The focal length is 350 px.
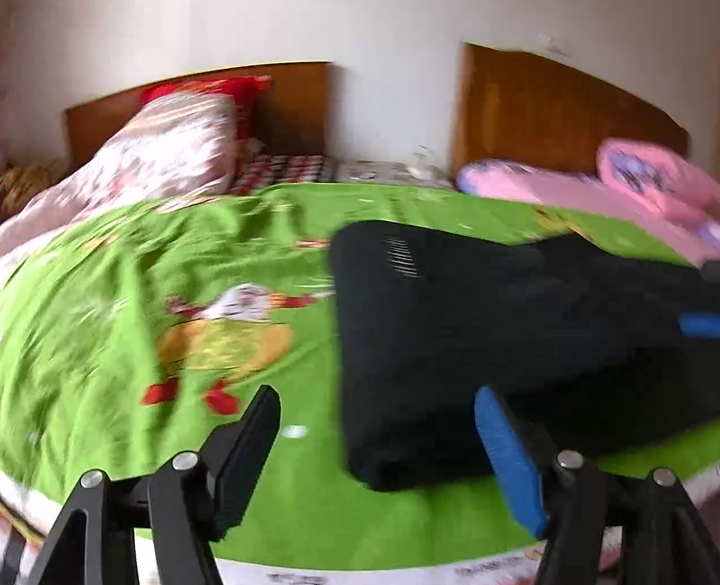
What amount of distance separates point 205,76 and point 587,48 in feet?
6.69

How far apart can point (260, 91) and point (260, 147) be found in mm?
276

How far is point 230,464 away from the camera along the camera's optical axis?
0.07 meters

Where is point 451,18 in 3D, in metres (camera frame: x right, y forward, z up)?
(0.417, 1.283, 1.341)

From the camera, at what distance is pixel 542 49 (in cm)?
135.0

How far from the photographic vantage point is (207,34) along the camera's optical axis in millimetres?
1236

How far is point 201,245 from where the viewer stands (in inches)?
14.19

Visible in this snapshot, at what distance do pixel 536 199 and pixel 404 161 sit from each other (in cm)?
82.9

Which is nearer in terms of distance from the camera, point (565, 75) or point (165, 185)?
point (165, 185)

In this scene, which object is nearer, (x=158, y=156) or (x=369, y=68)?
(x=158, y=156)

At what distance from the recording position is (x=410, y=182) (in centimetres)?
138.8

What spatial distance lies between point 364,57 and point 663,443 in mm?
1743

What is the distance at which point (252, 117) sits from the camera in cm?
146.3

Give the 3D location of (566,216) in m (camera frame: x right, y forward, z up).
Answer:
(0.396, 0.584, 0.151)

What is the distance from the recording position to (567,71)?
133.5cm

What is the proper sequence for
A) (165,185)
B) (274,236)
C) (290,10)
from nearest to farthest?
(274,236) < (165,185) < (290,10)

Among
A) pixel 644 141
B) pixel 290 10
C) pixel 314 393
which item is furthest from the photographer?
pixel 644 141

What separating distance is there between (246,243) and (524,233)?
1.264 feet

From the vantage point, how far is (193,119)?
3.590 ft

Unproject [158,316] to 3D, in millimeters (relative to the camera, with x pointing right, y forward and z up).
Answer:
(-170, 261, -19)

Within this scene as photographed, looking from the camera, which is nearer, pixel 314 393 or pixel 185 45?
pixel 314 393

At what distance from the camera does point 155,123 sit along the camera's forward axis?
1.11 m

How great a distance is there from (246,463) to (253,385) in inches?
5.79
